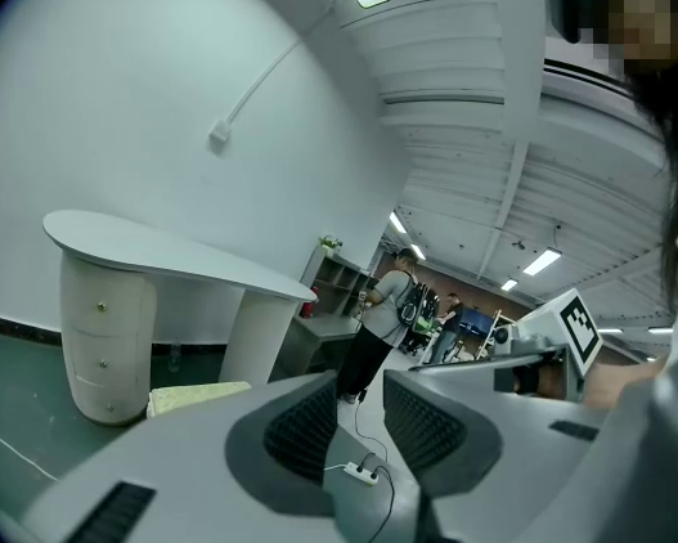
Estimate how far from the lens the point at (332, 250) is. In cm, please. 156.1 cm
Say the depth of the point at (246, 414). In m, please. 0.064 m
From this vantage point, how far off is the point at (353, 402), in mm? 1626 mm
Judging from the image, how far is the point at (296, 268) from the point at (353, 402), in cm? 134.6 cm
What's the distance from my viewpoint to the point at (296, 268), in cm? 150.7 cm
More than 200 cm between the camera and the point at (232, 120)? No
